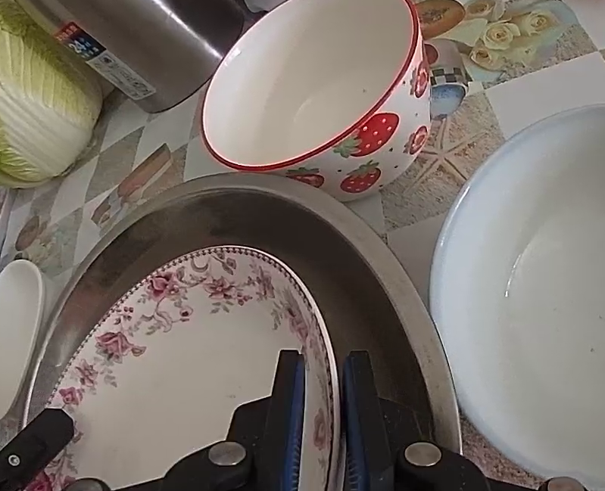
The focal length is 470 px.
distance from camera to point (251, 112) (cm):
24
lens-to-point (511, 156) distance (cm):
13
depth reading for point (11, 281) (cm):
30
